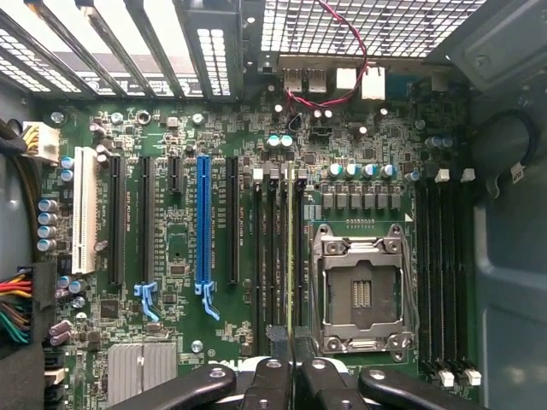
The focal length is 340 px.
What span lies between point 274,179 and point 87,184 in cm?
12.9

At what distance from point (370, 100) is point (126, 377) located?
25.6 cm

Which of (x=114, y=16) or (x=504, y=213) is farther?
(x=504, y=213)

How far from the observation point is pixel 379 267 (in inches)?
9.87

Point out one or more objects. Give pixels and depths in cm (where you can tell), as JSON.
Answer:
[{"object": "green motherboard", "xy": [174, 257], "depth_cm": 24.3}, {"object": "ram", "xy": [291, 248]}]

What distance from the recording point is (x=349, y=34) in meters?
0.197

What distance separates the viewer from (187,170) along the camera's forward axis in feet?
0.809

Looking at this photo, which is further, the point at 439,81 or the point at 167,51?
the point at 439,81

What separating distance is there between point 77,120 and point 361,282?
239 millimetres

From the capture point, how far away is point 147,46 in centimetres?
17.2

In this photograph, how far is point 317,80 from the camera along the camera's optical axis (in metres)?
0.240

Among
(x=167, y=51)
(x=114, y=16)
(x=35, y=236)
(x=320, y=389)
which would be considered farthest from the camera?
(x=35, y=236)

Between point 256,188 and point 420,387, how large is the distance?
17.6 centimetres

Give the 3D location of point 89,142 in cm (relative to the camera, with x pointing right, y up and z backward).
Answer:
(-13.3, 4.8, -24.2)

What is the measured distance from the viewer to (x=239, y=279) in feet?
0.805

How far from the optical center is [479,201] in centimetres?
25.8

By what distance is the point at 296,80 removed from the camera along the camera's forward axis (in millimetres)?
239

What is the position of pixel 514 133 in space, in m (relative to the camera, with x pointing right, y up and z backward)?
(0.160, 0.050, -0.221)
